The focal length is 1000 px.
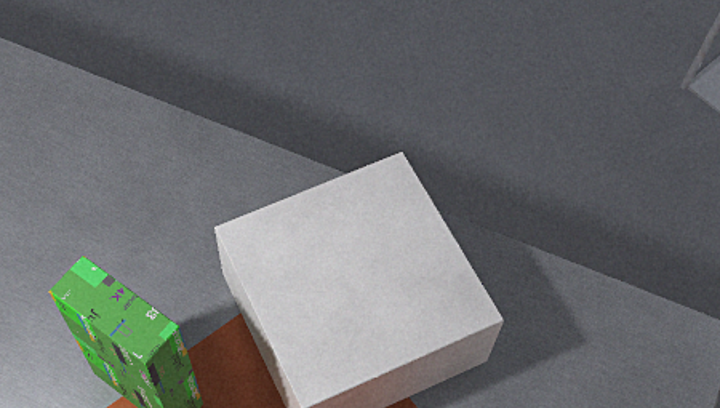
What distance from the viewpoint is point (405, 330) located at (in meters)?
0.783

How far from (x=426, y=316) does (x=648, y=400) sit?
219mm

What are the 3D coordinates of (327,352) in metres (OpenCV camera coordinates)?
(-0.025, 0.115, 0.771)

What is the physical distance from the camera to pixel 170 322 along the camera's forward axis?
2.273 ft

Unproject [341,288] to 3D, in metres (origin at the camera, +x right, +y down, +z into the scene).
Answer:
(-0.015, 0.068, 0.799)

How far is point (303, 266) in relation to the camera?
80.7cm

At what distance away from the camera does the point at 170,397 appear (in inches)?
29.82

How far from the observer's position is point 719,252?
1996 millimetres

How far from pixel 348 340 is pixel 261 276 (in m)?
0.088

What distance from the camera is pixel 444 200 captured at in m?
2.030

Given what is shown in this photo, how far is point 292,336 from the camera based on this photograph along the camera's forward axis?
30.55 inches

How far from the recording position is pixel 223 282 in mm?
897

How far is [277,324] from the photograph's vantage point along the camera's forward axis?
78.1 centimetres

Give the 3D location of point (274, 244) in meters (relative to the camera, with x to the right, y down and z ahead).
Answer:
(-0.070, 0.033, 0.816)
